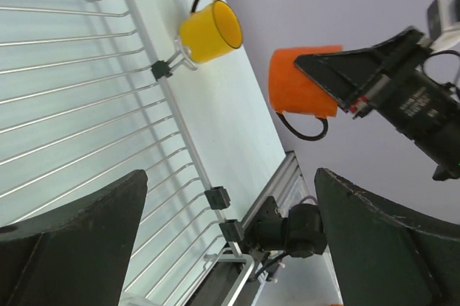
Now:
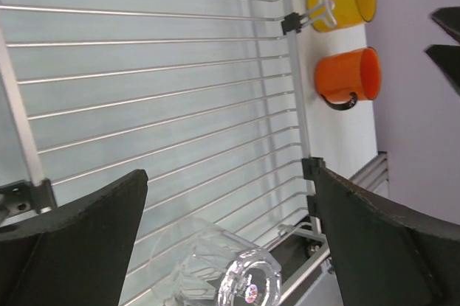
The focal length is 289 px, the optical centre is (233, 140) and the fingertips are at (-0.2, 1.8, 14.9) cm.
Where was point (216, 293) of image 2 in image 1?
out of view
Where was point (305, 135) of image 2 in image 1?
[200, 169]
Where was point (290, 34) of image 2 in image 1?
[161, 80]
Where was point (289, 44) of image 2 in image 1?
[162, 89]
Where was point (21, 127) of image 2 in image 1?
out of view
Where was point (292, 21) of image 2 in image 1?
[159, 68]
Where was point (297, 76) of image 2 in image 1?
[178, 116]
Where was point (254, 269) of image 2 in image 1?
out of view
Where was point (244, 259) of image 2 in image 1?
out of view
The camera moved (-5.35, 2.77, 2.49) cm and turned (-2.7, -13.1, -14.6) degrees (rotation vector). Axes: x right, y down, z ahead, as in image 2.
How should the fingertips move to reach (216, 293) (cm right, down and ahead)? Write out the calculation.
Match in image 1: out of view, so can't triangulate
Depth ≈ 19.8 cm
Right of the camera = (x − centre x) × depth ÷ focal length = (216 − 233) × 19.8 ÷ 289 = -1.2 cm
Down from the camera = (y − centre y) × depth ÷ focal length = (293 − 140) × 19.8 ÷ 289 = 10.5 cm
Offset = (right, down, depth) − fingertips = (-1.2, 10.5, 19.8) − (-0.2, 1.8, 14.9) = (-1.0, 8.7, 4.9) cm
Between the fingers? no
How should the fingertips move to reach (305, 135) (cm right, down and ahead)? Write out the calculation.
Match in image 1: (200, 169)
Lens distortion: small
With the camera's turn undone = (200, 169) rotated by (2.7, 13.1, 14.6) degrees = (261, 155)
Shift in x = 261 − 305 = -44 px
Pixels from centre = 261 − 233 = 28 px
Depth = (focal length × move right − pixels from centre × move ahead) ÷ shift = (289 × (-5.35) − 28 × 2.49) ÷ (-44) = (-1546.15 − 69.72) ÷ (-44) = -1615.87 ÷ (-44) = 36.7 cm
Right of the camera = (x − centre x) × depth ÷ focal length = (305 − 233) × 36.7 ÷ 289 = 9.1 cm
Down from the camera = (y − centre y) × depth ÷ focal length = (135 − 140) × 36.7 ÷ 289 = -0.6 cm
Offset = (right, down, depth) − fingertips = (9.1, -0.6, 36.7) − (-0.2, 1.8, 14.9) = (9.3, -2.4, 21.8) cm
Between the fingers? no
